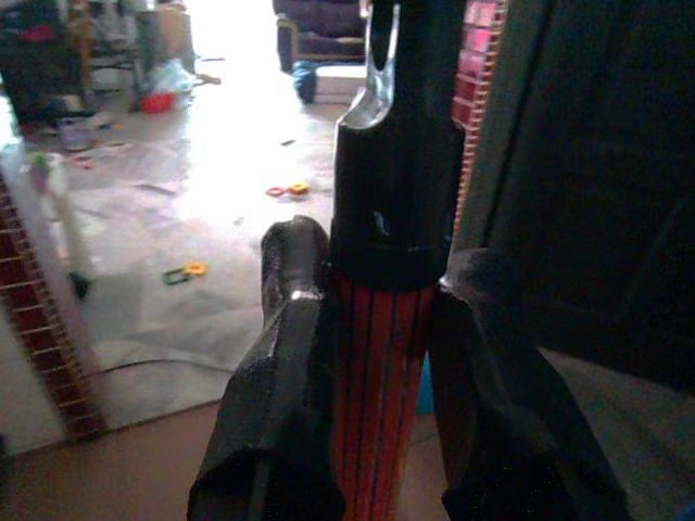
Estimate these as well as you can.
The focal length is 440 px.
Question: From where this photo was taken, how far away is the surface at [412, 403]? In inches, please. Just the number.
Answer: 4.0

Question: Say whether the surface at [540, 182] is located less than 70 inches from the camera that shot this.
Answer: yes

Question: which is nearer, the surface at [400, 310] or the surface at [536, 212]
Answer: surface at [400, 310]

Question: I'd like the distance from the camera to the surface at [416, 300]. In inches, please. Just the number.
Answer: 3.3

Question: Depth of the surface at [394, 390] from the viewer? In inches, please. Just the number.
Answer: 3.7

